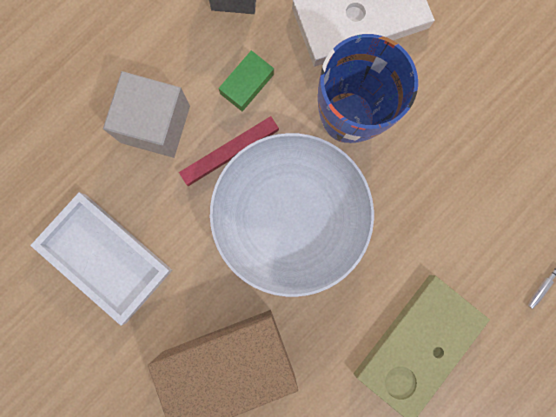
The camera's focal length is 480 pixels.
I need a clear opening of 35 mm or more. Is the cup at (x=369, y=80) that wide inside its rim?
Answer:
yes
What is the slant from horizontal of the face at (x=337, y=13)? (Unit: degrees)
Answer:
0°
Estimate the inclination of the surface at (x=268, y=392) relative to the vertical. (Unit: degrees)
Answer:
90°
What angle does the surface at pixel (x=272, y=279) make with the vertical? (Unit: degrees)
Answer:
37°
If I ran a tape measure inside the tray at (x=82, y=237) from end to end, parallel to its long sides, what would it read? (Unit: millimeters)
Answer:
77 mm
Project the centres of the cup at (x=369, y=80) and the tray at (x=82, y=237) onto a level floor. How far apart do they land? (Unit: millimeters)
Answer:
211 mm
